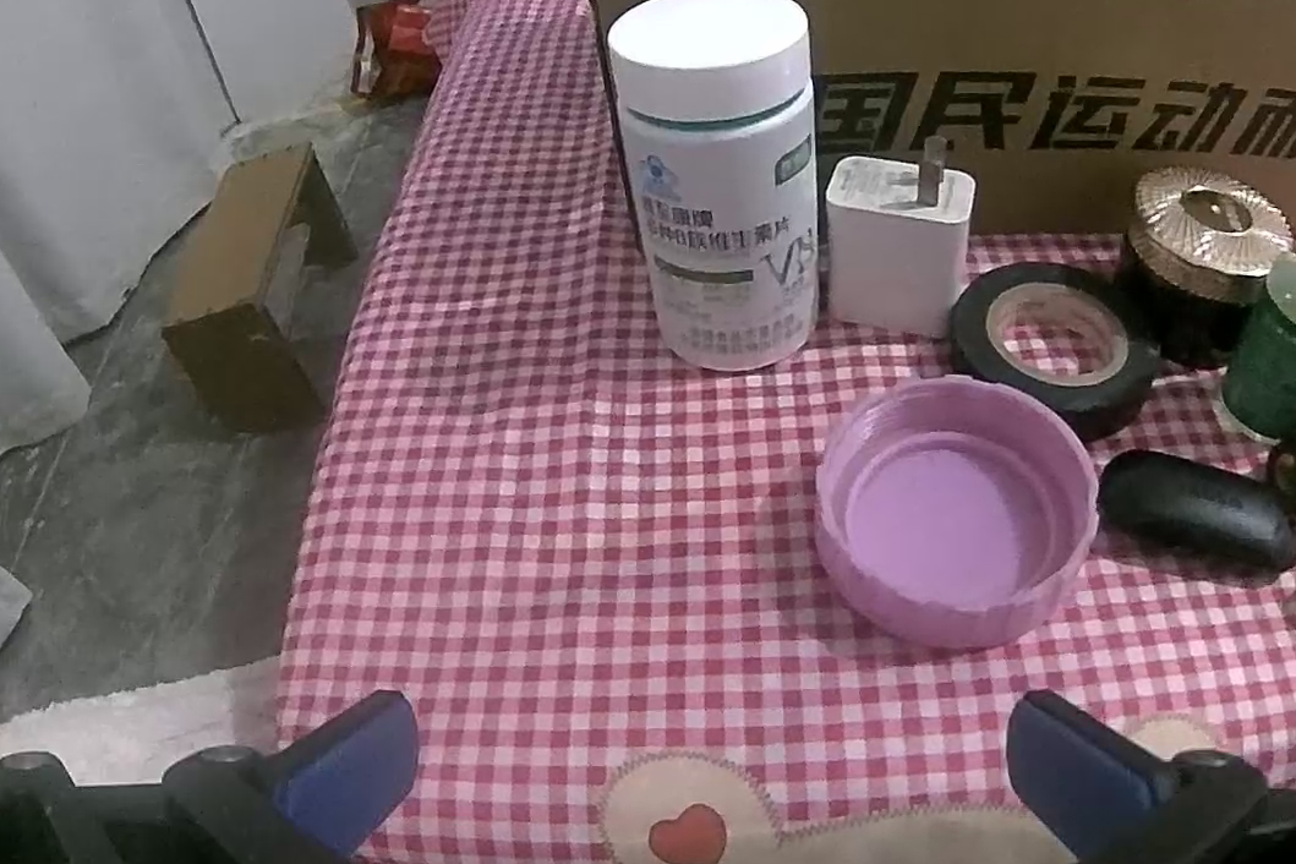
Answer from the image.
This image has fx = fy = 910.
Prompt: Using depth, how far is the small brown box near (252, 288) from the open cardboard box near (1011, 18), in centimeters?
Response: 78.1 cm

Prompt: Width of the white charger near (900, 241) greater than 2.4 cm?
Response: yes

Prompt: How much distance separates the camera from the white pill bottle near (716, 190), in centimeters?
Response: 22.7 cm

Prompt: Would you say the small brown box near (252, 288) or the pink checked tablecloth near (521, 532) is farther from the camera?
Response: the small brown box

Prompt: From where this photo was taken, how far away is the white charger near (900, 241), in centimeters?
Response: 25.8 cm

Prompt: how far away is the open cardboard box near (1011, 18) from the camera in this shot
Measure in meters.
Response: 0.240 m

